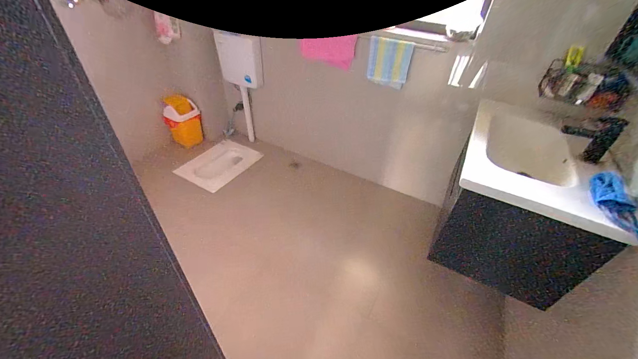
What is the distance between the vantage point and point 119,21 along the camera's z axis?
1703 millimetres

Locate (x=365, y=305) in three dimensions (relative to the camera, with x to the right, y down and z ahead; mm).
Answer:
(270, 733, 1582)

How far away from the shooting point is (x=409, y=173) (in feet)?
6.157

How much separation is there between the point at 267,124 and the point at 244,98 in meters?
0.270

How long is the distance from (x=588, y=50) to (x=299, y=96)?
5.129ft

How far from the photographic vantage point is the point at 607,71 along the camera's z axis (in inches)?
39.58

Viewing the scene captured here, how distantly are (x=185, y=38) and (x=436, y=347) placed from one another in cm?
243.2

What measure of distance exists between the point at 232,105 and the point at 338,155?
0.991 metres

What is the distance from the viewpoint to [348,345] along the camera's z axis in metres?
1.480

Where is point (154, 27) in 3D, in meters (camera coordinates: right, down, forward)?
(-1.090, -1.011, 1.812)

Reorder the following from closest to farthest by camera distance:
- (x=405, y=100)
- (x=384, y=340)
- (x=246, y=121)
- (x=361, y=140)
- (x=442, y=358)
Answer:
1. (x=442, y=358)
2. (x=384, y=340)
3. (x=405, y=100)
4. (x=361, y=140)
5. (x=246, y=121)

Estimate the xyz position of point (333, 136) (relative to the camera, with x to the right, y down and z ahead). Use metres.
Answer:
(0.116, -0.337, 2.124)

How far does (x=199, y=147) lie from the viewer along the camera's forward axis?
2.334 metres

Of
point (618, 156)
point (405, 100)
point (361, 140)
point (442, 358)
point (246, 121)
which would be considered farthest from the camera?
point (246, 121)

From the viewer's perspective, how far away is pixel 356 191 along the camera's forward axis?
197.0 cm

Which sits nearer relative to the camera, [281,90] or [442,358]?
[442,358]

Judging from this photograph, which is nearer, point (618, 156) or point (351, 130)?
point (618, 156)

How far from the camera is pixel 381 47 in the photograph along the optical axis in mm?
1512

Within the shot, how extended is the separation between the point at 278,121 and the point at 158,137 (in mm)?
941

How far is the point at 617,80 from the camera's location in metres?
0.962

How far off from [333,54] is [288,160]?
0.873m

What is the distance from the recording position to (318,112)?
2091 millimetres

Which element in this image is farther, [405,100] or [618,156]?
[405,100]
